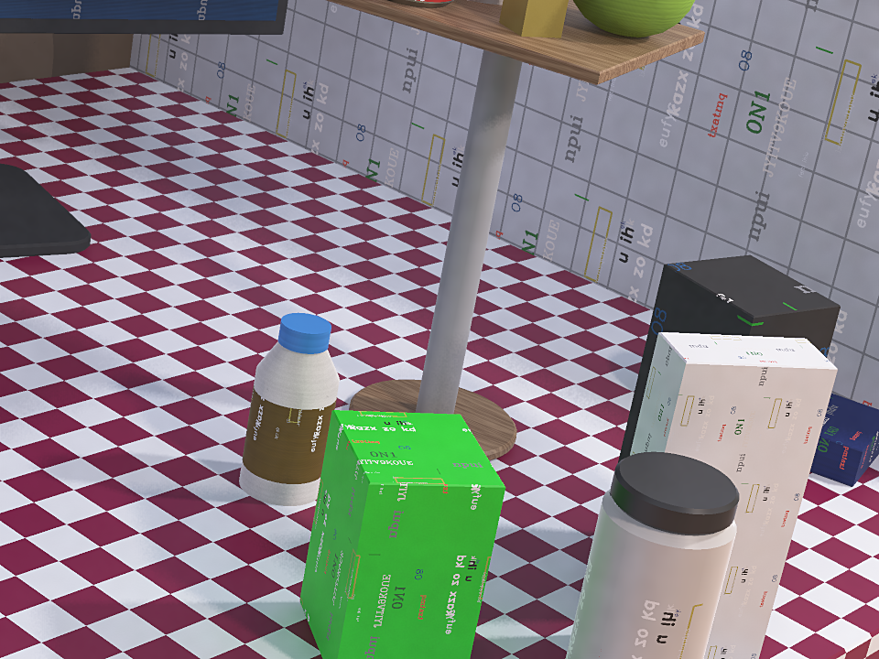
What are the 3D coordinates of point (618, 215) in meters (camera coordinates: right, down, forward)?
(0.143, -0.091, 1.644)

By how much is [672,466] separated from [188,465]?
1.143ft

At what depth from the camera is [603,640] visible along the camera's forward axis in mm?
1037

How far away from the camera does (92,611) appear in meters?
1.091

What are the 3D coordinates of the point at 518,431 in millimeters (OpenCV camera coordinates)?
(53, 69, 1389)

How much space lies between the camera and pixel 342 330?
4.902ft

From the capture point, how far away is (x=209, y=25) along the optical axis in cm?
161.1

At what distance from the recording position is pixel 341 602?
105.9cm

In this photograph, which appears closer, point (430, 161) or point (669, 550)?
point (669, 550)

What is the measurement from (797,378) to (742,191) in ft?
1.651

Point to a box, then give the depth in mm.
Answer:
(400, 537), 1040 mm

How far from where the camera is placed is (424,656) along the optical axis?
1.075 m

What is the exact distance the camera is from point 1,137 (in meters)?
1.746

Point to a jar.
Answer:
(656,560)

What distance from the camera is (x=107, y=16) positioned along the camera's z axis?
5.119 ft

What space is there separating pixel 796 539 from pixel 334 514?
369 mm

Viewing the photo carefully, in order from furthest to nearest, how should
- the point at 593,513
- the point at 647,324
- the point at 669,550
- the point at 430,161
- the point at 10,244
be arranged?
the point at 430,161 → the point at 647,324 → the point at 10,244 → the point at 593,513 → the point at 669,550

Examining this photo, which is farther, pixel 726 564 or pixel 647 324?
pixel 647 324

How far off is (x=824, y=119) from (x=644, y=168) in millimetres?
168
